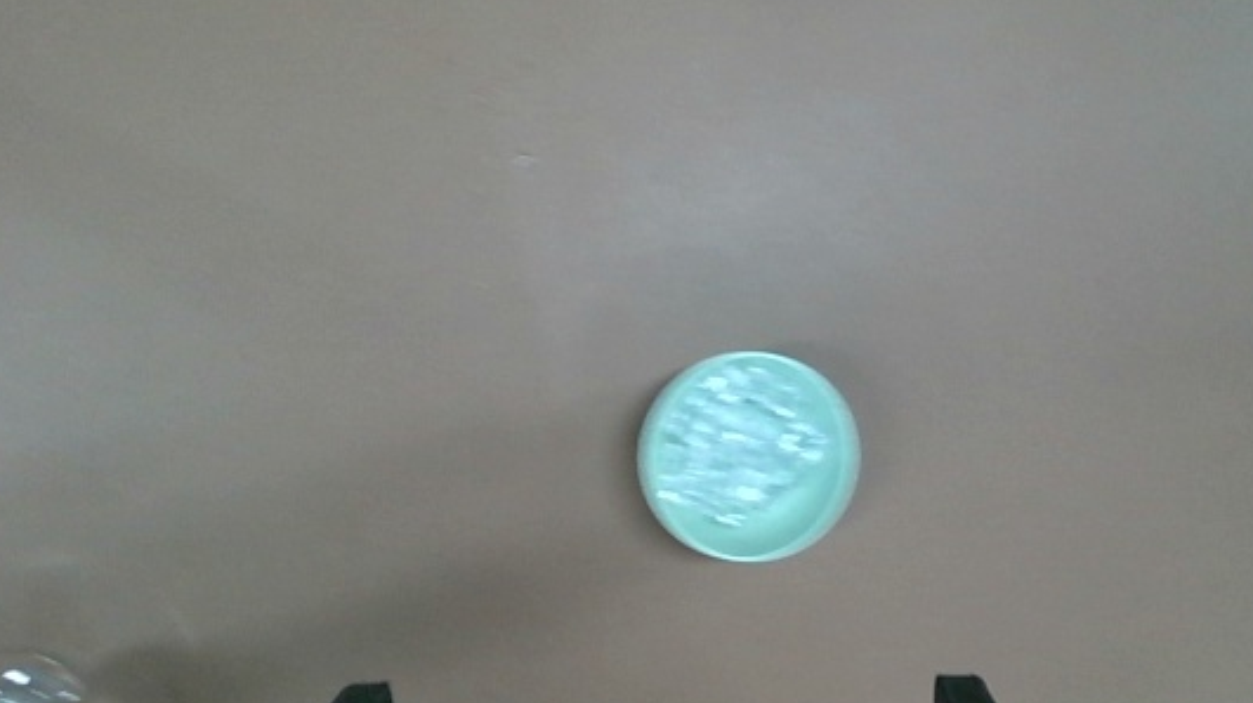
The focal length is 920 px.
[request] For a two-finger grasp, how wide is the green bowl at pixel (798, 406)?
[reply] About 14.1 centimeters.
